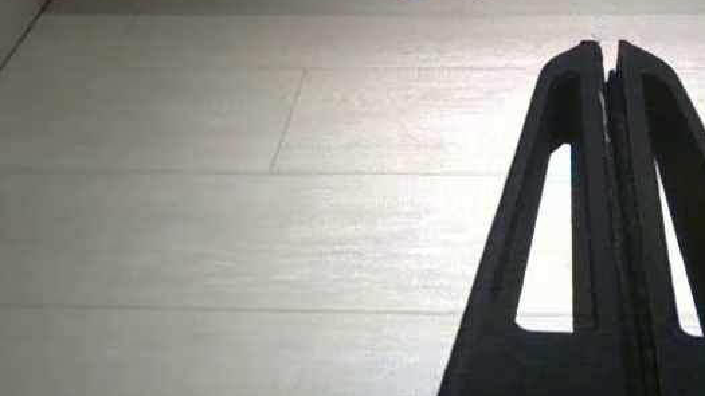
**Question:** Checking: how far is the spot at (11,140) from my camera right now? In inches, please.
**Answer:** approximately 47.1 in

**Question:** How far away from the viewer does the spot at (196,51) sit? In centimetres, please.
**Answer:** approximately 126.5 cm

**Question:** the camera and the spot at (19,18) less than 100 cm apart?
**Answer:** no

